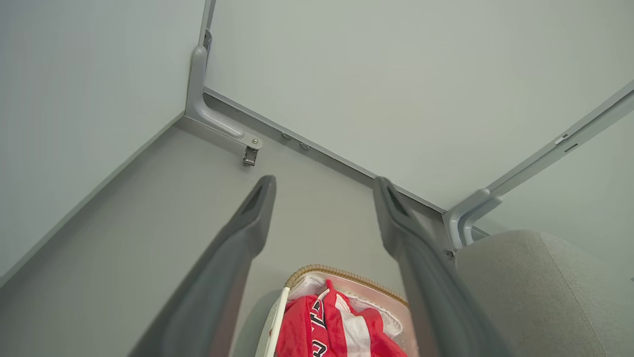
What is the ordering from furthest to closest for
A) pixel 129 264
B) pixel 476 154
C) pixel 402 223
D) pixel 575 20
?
pixel 476 154 > pixel 575 20 > pixel 129 264 > pixel 402 223

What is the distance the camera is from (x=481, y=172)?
760mm

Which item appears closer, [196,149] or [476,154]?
[196,149]

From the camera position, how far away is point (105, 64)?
29.6 cm

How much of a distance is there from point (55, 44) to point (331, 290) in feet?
1.596

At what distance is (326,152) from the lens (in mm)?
788

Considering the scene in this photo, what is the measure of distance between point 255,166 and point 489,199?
0.782 m

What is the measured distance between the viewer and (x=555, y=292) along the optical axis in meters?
0.454

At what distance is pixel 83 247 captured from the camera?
40.4 centimetres

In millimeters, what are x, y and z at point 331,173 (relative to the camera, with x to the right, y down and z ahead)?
(48, 12, 843)

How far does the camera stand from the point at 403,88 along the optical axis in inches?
24.39

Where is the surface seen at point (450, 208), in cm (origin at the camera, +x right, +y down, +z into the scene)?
(48.1, 13.8, 87.8)

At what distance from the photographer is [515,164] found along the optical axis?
2.381 ft

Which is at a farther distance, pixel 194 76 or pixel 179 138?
pixel 179 138

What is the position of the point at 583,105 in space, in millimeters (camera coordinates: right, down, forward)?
(674, -164, 583)

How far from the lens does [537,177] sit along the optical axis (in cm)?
74.5

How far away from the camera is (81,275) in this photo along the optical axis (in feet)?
1.245

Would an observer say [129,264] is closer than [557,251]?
Yes

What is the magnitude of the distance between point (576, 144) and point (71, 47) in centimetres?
108.1

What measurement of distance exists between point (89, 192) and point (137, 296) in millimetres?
193

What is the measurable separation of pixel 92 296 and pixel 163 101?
36.4cm

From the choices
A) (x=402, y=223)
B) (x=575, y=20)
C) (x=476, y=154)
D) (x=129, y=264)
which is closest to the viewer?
(x=402, y=223)

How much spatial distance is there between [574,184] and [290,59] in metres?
0.952
